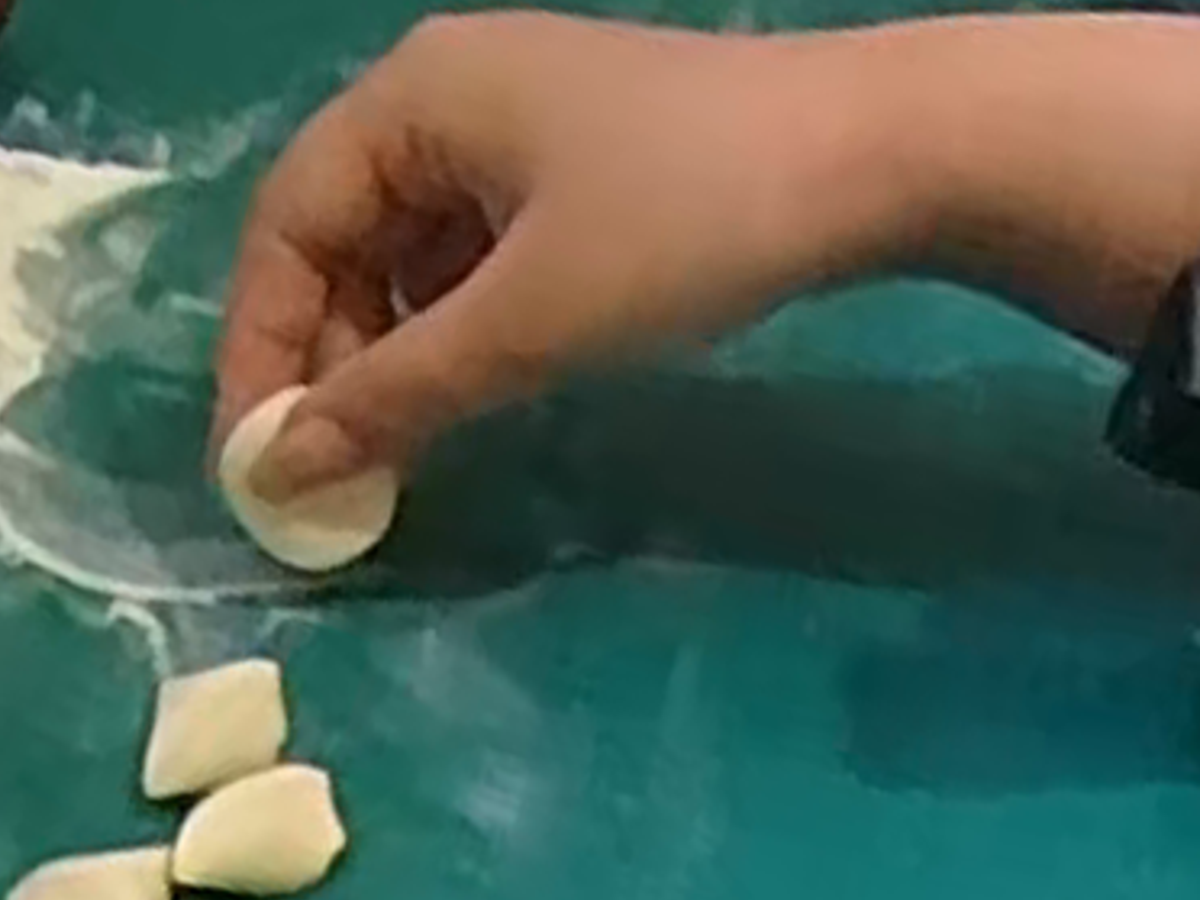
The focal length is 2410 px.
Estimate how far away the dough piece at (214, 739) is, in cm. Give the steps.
Edges: (148, 731), (289, 730)
Actual size ≈ 2.4 cm
Size in pixels = √((289 - 148)² + (731 - 730)²) = 141 px
Depth = focal length × actual size / size in pixels = 2410 × 2.4 / 141 = 41.0 cm
